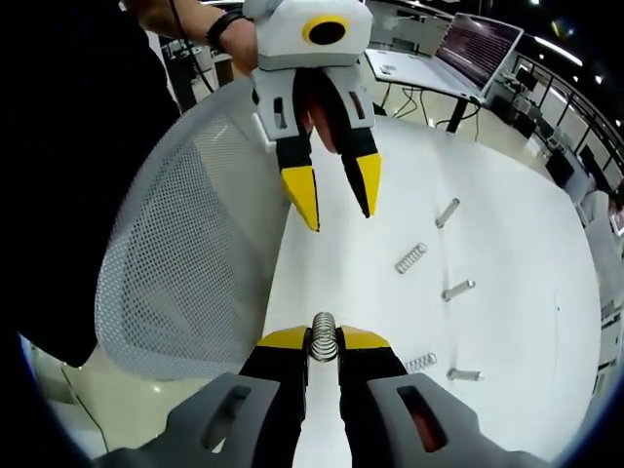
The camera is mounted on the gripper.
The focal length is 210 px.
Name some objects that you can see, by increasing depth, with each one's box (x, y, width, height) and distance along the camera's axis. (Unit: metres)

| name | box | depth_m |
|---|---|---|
| metal bolt | [447, 368, 37, 13] | 0.170 |
| metal bolt | [442, 280, 34, 22] | 0.217 |
| metal bolt | [435, 198, 25, 30] | 0.232 |

